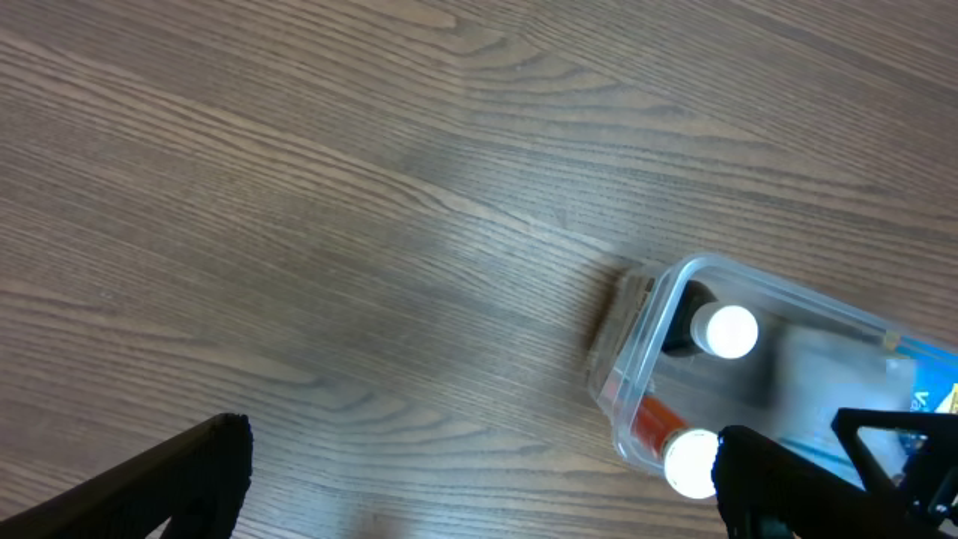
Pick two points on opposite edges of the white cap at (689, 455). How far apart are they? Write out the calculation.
True size ≈ 3.3 cm
Opposite edges: (687, 495), (692, 429)
Size in the image = √((692 − 687)² + (495 − 429)²) = 66 px
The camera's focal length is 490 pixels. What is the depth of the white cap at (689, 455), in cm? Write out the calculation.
Depth = focal length × true size ÷ size in the image = 490 × 3.3 ÷ 66 = 24.5 cm
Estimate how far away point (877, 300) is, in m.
0.400
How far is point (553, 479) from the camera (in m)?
0.382
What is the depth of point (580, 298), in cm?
37.6
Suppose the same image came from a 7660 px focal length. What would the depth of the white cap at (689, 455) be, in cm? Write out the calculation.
Depth = focal length × true size ÷ size in the image = 7660 × 3.3 ÷ 66 = 383.0 cm
